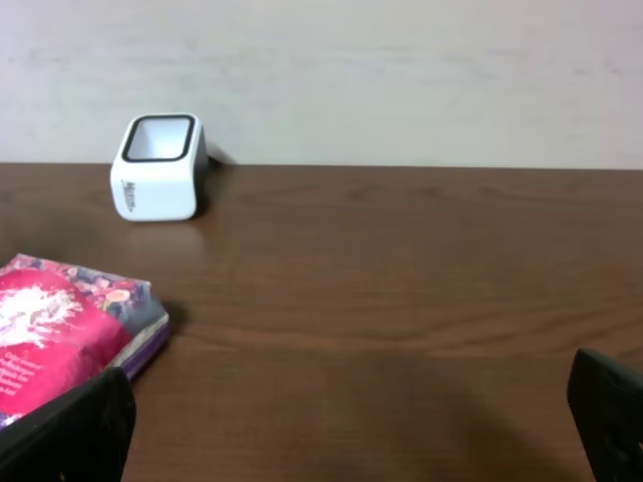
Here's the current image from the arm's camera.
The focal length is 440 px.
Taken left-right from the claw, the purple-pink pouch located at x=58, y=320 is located 17.1 centimeters left.
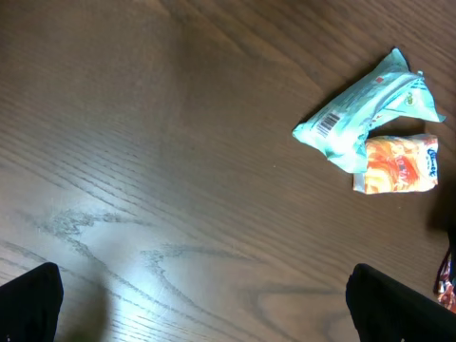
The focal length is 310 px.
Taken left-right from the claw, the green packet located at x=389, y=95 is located 15.9 centimeters right.
